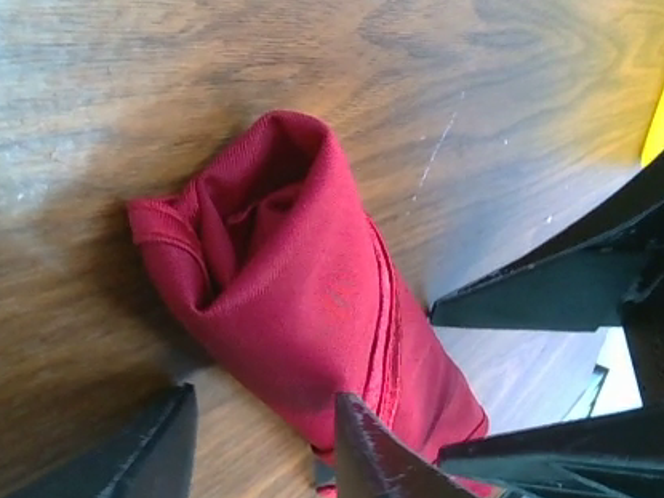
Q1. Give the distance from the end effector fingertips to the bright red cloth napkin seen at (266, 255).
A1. The separation between the fingertips and the bright red cloth napkin seen at (266, 255) measures 46 mm.

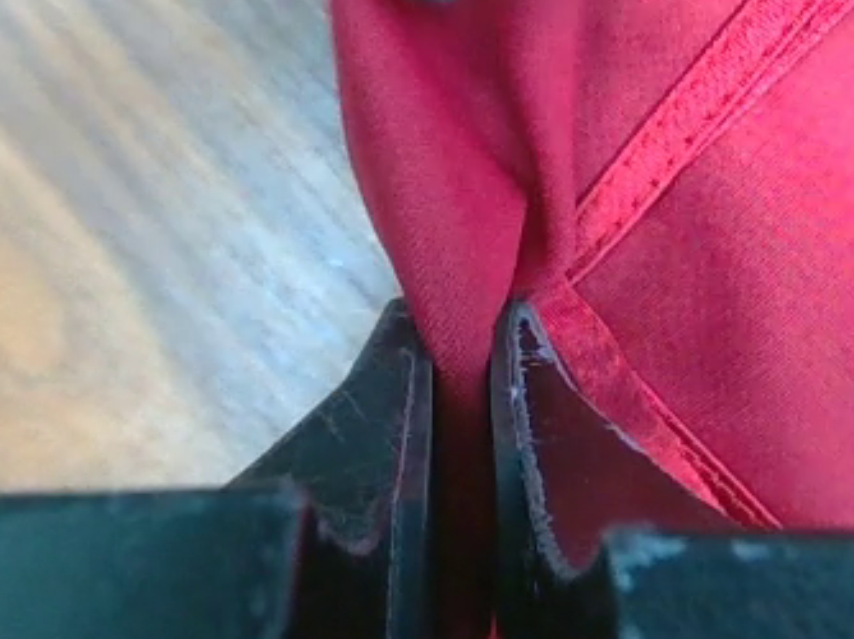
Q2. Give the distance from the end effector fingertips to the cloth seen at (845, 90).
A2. The separation between the fingertips and the cloth seen at (845, 90) measures 63 mm.

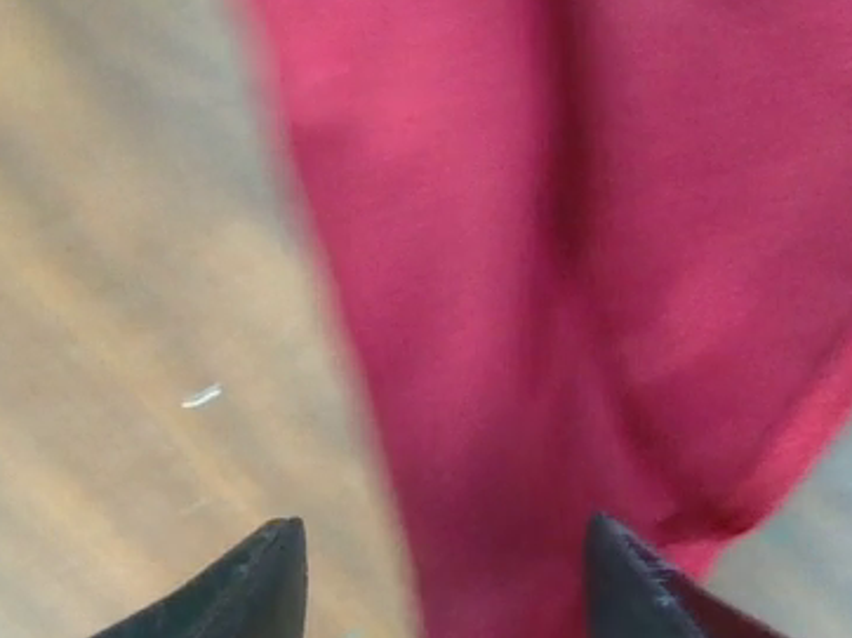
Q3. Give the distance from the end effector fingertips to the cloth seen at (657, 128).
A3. The separation between the fingertips and the cloth seen at (657, 128) measures 72 mm.

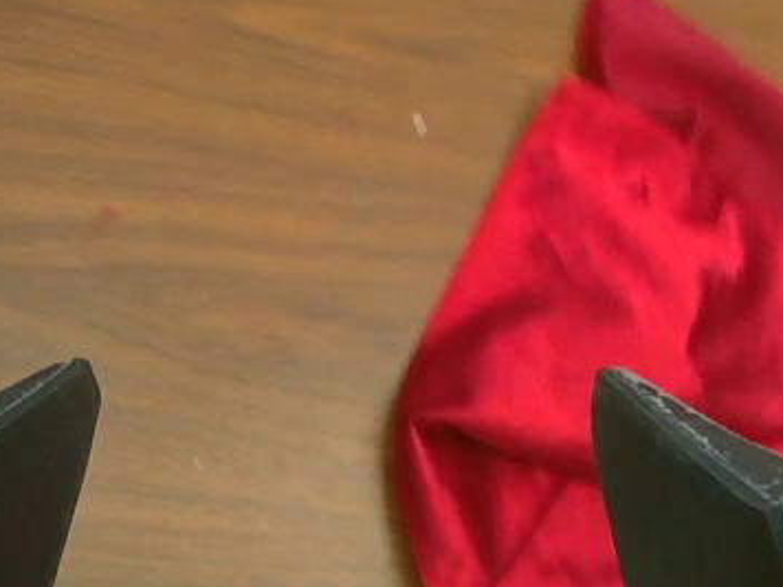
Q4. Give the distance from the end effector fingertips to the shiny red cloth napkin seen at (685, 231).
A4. The separation between the fingertips and the shiny red cloth napkin seen at (685, 231) measures 376 mm.

